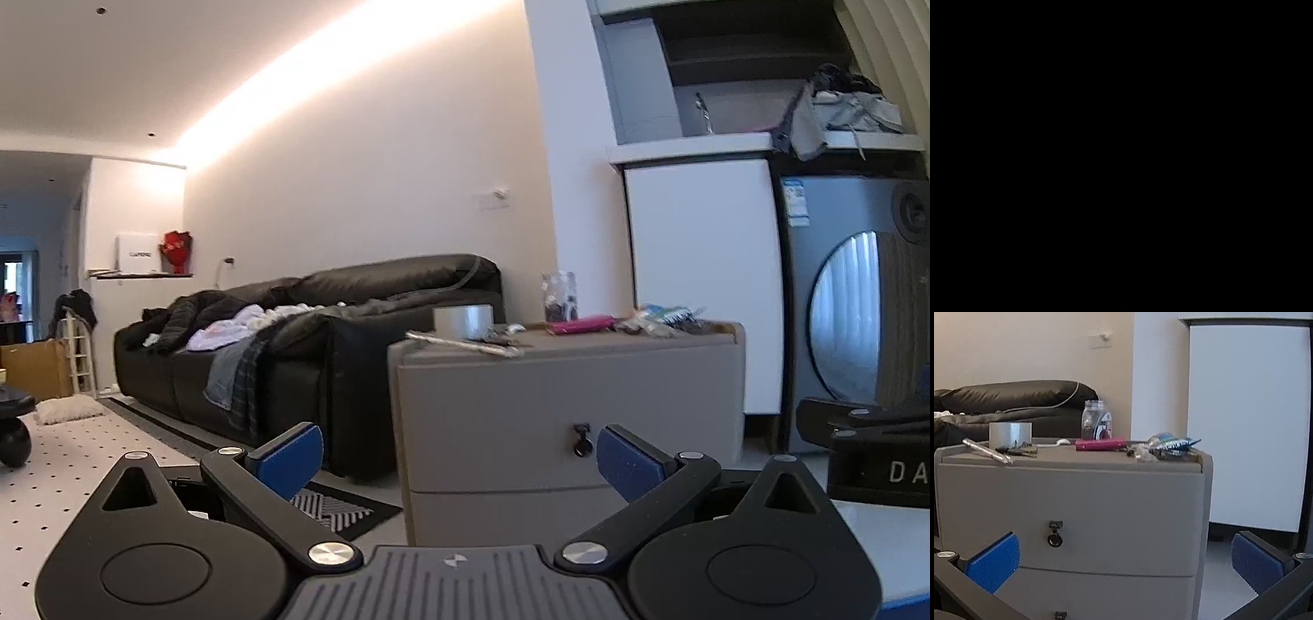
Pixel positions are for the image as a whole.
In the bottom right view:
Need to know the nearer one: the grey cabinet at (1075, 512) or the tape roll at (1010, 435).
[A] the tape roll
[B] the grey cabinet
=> [B]
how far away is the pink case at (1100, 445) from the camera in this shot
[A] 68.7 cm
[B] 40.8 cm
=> [A]
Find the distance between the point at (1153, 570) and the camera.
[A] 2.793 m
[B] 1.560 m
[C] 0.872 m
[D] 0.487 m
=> [D]
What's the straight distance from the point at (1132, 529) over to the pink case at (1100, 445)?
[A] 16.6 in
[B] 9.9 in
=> [B]
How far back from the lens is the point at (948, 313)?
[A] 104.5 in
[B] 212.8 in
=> [A]
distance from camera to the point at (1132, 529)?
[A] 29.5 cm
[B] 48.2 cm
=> [B]
